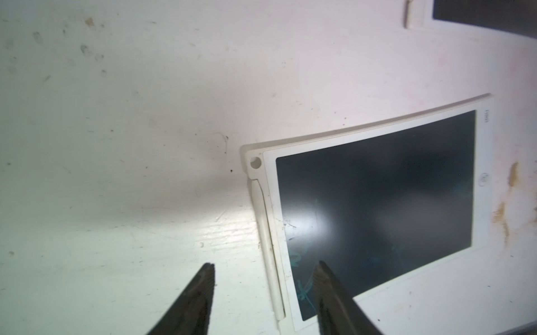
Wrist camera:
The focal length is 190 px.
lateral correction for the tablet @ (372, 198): 9.6cm to the right
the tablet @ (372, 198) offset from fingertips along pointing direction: 7.6cm
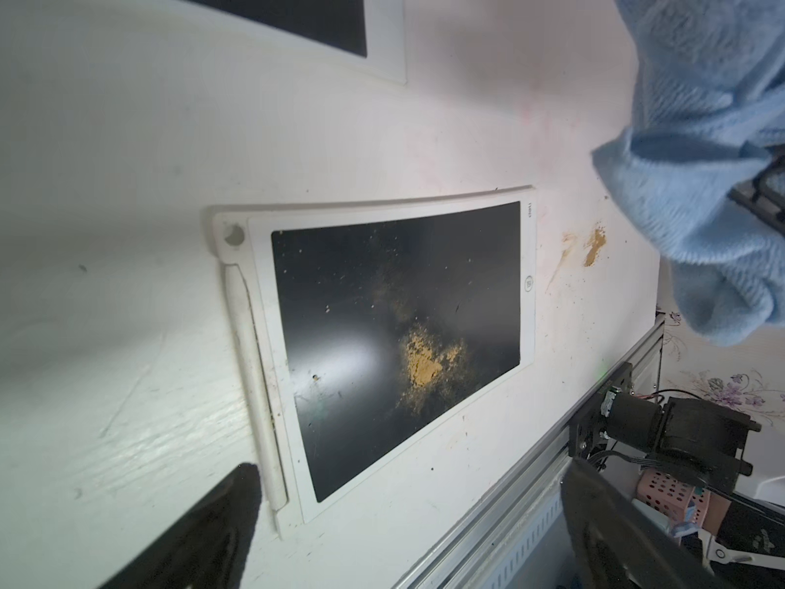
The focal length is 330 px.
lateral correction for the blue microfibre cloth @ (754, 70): 10.8cm to the right
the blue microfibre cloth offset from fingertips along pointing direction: 6.0cm
